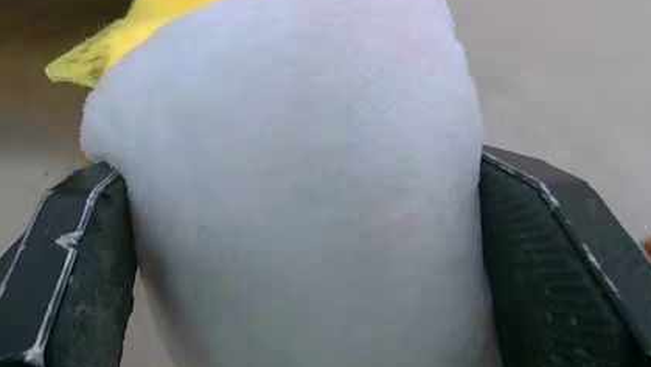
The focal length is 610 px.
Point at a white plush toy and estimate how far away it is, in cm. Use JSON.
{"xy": [289, 131], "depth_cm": 7.6}
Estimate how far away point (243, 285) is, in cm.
7.6
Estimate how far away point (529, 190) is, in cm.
7.3
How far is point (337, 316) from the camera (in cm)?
7.3
